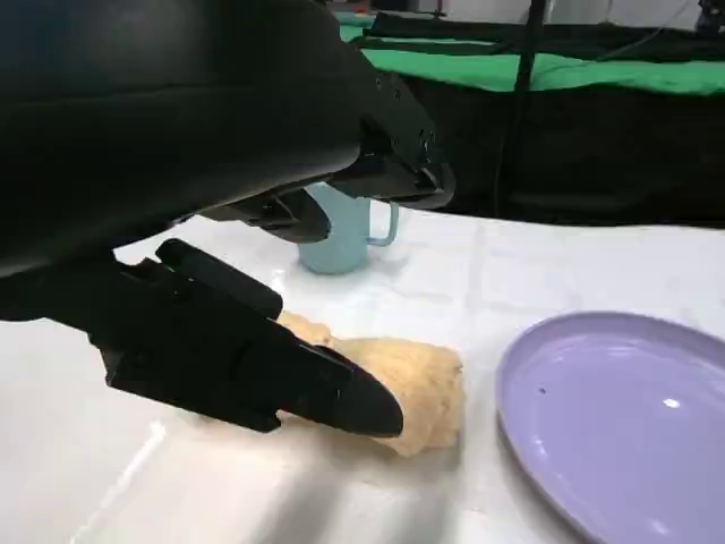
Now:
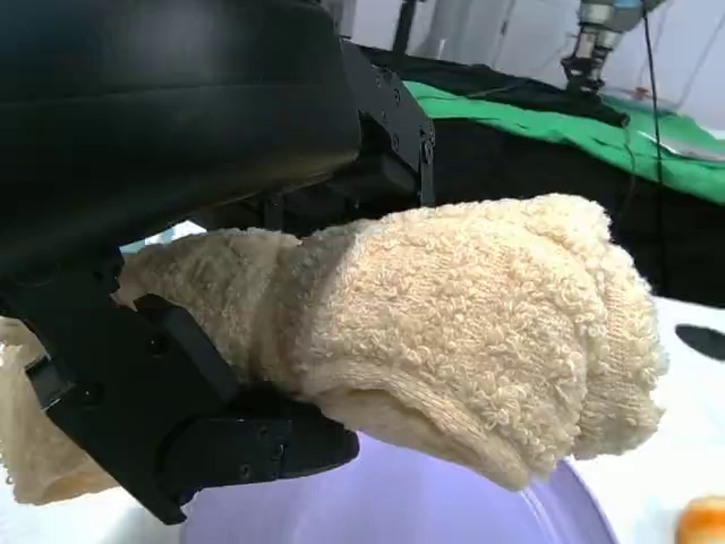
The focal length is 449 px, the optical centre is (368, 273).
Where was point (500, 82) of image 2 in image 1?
[627, 37]
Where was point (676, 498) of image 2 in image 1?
out of view
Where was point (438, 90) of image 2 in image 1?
[568, 58]
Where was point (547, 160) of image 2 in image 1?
[699, 114]
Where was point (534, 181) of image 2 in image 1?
[682, 138]
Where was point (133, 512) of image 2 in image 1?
hidden
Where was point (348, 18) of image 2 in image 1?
out of view
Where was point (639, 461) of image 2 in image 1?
out of view
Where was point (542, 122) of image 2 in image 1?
[689, 75]
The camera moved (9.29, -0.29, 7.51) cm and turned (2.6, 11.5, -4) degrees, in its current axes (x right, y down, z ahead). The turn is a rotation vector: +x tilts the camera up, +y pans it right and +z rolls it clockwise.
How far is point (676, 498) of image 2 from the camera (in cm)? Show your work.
In image 1: out of view, so can't triangulate
Depth ≈ 25.7 cm
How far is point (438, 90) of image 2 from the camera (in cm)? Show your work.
In image 1: (568, 58)
Lens distortion: small
Without the rotation = (568, 58) rotated by (-2.6, -11.5, 4) degrees = (477, 106)
Parallax in x = 477 − 438 = 39 px
Pixels from centre = 477 − 368 = 109 px
Depth = (focal length × move right − pixels from centre × move ahead) ÷ parallax = (449 × 9.29 − 109 × 7.51) ÷ 39 = (4171.21 − 818.59) ÷ 39 = 3352.62 ÷ 39 = 86.0 cm
